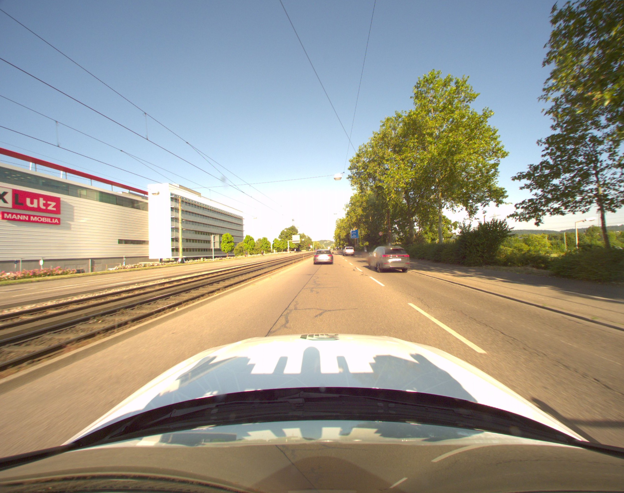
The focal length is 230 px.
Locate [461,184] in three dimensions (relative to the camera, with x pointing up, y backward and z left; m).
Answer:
(4.56, -17.82, -11.06)

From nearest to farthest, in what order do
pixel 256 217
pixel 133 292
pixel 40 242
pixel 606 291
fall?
pixel 606 291 → pixel 133 292 → pixel 256 217 → pixel 40 242

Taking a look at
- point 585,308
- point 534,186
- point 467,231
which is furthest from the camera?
point 467,231

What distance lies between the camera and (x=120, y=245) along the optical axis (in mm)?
78113

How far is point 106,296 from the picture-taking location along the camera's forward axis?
9.89 meters

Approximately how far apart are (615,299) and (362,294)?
21.8 feet

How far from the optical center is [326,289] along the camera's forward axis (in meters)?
8.55

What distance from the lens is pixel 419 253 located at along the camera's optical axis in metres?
24.6

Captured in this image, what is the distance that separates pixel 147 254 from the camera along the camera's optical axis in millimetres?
77998

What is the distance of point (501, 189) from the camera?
767 inches

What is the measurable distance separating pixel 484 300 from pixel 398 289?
2.52m

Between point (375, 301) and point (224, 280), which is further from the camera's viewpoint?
point (224, 280)

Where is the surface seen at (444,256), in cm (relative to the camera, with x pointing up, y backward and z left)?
(-93, -1932, -1056)

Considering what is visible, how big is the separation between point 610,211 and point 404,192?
1913 centimetres

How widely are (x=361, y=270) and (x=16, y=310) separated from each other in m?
15.6

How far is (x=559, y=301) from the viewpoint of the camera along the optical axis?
6.23m

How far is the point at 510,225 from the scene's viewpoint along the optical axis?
48.7 feet

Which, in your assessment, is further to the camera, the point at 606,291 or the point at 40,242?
the point at 40,242

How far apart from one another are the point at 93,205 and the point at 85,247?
12.8 m

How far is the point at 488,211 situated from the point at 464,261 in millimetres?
5572

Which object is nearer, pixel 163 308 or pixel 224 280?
pixel 163 308

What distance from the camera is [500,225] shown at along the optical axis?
14.8 meters

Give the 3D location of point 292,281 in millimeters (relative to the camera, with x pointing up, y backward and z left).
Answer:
(-1645, -10675, 1094)
